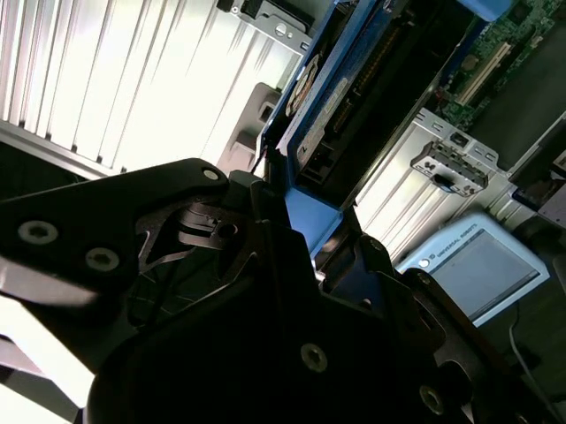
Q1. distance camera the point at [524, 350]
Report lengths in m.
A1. About 1.946 m.

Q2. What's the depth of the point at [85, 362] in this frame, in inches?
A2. About 2.4 in.

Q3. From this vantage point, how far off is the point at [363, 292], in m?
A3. About 0.105 m.

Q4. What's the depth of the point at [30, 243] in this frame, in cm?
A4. About 6.3 cm.

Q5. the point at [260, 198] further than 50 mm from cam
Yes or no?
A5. Yes.

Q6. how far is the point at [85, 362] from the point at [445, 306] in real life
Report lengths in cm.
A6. About 10.2 cm.

